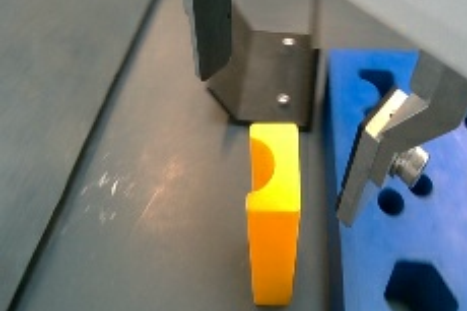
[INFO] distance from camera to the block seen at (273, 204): 0.167 m
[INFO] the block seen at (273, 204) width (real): 0.027 m
